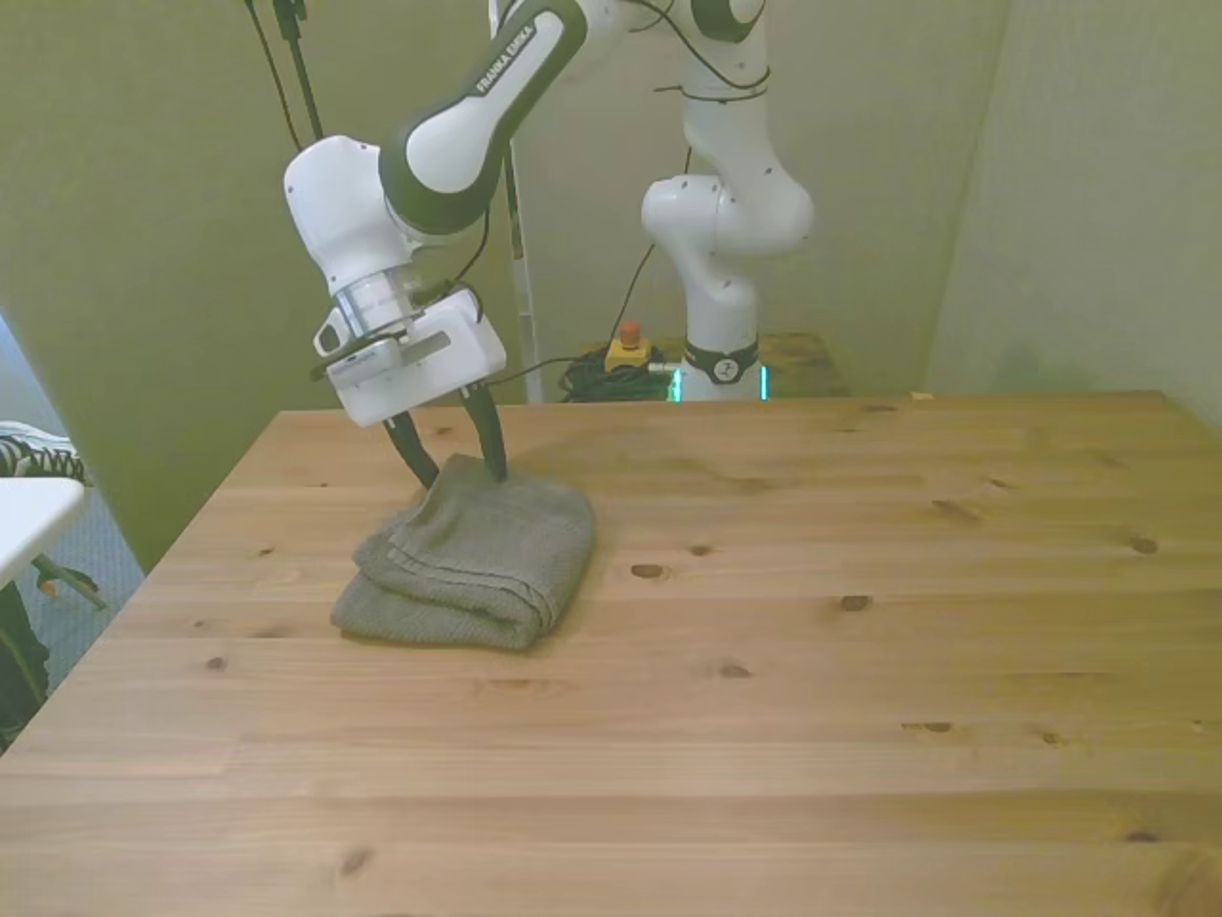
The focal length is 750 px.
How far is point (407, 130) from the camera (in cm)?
61.6
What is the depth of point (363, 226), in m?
0.684
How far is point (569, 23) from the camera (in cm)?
67.5
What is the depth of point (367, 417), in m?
0.777
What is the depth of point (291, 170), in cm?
67.5
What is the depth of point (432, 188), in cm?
61.8
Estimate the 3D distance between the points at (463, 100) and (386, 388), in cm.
27.7
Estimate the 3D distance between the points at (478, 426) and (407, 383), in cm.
8.3
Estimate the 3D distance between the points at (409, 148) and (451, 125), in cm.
4.1
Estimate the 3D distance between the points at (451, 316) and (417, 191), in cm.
11.1
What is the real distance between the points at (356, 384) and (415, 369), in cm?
8.3
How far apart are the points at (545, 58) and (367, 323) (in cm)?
28.4
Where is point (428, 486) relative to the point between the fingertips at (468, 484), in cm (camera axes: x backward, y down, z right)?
-1.1, 0.2, -4.4
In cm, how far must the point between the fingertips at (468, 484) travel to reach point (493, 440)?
6.4
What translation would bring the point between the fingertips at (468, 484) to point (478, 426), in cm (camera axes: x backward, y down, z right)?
4.8, -5.7, 1.8
